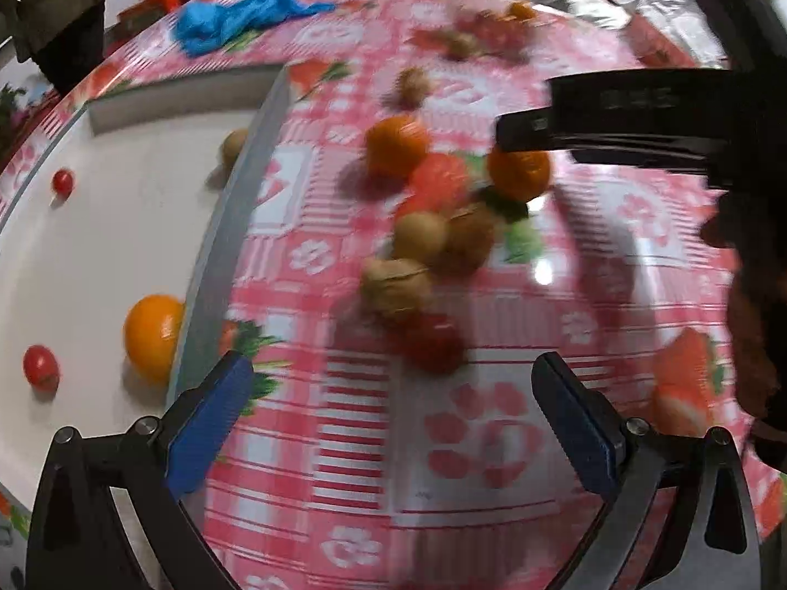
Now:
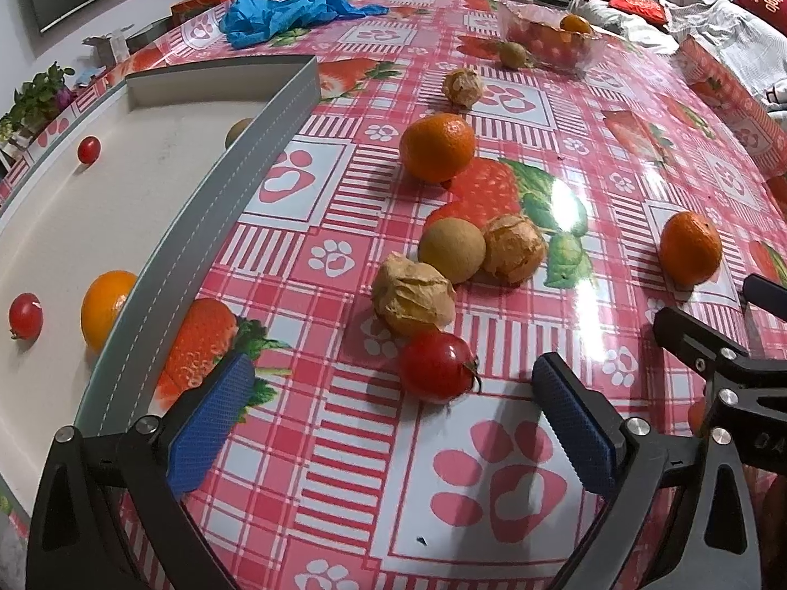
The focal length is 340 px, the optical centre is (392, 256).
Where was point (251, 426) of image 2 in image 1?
[259, 416]
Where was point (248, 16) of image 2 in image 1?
[200, 22]
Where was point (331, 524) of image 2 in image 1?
[346, 492]
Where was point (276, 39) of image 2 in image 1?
[230, 45]
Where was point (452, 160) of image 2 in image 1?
[410, 158]
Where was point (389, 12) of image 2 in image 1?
[337, 8]
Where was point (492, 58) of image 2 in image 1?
[441, 50]
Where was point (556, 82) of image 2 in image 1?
[503, 68]
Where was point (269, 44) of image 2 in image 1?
[223, 51]
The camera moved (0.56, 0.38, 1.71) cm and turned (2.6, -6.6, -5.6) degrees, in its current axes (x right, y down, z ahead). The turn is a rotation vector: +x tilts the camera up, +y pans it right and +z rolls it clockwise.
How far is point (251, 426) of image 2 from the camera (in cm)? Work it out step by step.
Same point in image 1: (259, 416)
Lens distortion: too large to triangulate
Estimated depth: about 10.0 cm
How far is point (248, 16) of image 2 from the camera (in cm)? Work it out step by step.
Same point in image 1: (200, 22)
Lens distortion: too large to triangulate
Estimated depth: about 33.6 cm
